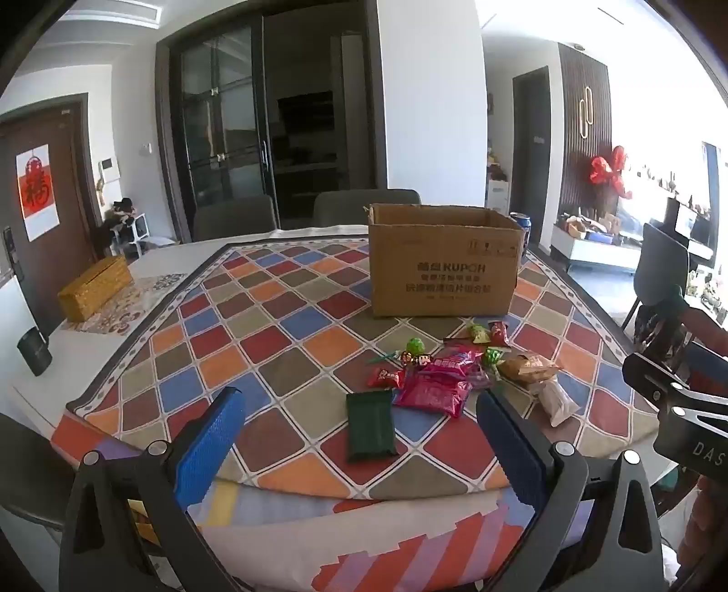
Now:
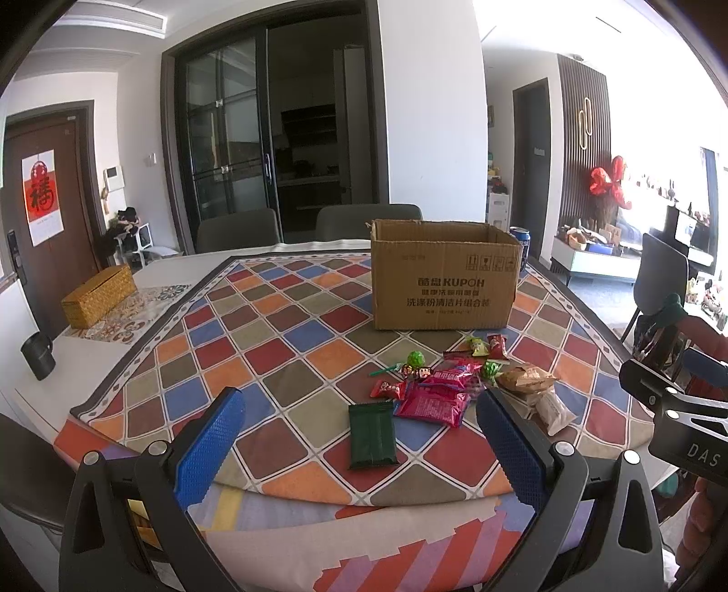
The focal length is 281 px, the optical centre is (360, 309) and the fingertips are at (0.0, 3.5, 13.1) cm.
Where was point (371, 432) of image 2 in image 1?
[369, 423]
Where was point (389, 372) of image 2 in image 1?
[387, 360]
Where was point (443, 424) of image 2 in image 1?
[444, 414]
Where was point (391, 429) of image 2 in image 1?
[390, 419]
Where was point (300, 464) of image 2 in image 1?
[297, 456]
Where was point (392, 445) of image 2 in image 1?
[391, 436]
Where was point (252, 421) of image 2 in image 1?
[248, 412]
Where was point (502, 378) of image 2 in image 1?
[503, 366]
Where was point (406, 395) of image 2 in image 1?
[405, 384]
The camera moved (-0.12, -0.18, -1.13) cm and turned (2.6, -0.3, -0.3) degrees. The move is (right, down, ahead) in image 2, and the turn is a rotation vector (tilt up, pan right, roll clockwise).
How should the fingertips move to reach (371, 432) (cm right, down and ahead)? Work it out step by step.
Same point in image 1: (369, 423)
Lens distortion: small
Without the rotation = (369, 423) rotated by (-2.6, 0.3, 0.3) degrees = (370, 438)
Parallax in y = 438 - 432 = 6 px, too small to triangulate
Depth ~ 28.3 cm
Right of the camera ~ 1.2 cm
Down from the camera ~ 13.3 cm
Offset = (right, down, depth) - fingertips = (1.2, 13.3, 28.3) - (0.0, 3.5, 13.1) = (1.2, 9.8, 15.2) cm
Between the fingers? no
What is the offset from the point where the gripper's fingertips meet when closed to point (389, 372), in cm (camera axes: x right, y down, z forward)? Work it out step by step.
Same point in image 1: (387, 360)
Lens distortion: small
Without the rotation = (387, 360) rotated by (-2.6, 0.3, 0.3) degrees = (388, 373)
Parallax in x = 388 - 389 = -1 px, too small to triangulate
Depth ~ 37.8 cm
Right of the camera ~ 3.9 cm
Down from the camera ~ 8.7 cm
Offset = (right, down, depth) - fingertips = (3.9, 8.7, 37.8) - (0.0, 3.5, 13.1) = (3.9, 5.2, 24.7) cm
Between the fingers? no
